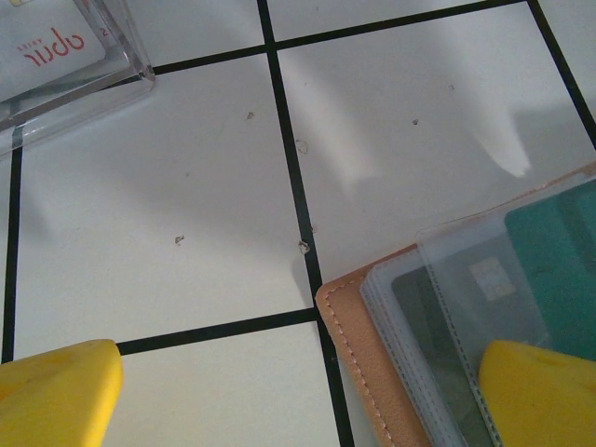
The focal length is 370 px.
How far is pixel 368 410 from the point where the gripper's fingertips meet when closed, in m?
0.03

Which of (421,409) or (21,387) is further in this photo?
(421,409)

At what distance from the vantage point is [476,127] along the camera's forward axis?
124 millimetres

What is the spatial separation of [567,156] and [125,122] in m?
0.15

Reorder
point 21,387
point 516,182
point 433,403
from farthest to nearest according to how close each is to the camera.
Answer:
point 516,182 > point 433,403 > point 21,387

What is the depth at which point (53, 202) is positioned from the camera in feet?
0.42

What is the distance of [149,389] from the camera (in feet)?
0.36

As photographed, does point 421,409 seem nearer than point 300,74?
Yes

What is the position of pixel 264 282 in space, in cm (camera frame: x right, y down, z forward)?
(-1.0, 1.8, 11.5)

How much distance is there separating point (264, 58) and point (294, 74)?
1.4cm

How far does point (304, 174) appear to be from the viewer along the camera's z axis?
0.12 metres

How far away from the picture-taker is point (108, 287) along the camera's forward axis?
0.390 feet

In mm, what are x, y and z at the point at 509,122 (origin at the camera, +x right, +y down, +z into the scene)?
(73, -35, 124)

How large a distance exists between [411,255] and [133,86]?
11.7 centimetres

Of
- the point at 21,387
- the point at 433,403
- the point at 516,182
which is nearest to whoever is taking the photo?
the point at 21,387

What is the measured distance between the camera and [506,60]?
0.13 meters

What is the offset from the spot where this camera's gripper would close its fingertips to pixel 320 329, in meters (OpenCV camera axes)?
(0.006, -0.003, 0.016)

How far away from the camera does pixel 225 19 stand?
145mm

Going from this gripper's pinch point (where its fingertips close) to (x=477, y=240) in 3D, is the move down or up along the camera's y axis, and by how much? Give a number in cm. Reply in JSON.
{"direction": "up", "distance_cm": 3.0}

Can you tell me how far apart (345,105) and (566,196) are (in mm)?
76

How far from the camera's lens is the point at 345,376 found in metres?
0.10

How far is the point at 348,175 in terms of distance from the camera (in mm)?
123

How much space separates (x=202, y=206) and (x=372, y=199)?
5.6 cm

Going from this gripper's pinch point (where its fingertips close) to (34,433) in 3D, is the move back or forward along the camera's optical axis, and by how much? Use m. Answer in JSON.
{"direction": "back", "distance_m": 0.029}

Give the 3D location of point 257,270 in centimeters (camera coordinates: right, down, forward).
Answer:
(-1.2, 1.4, 11.7)

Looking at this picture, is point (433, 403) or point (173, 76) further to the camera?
point (173, 76)

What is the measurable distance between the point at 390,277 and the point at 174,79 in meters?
0.11
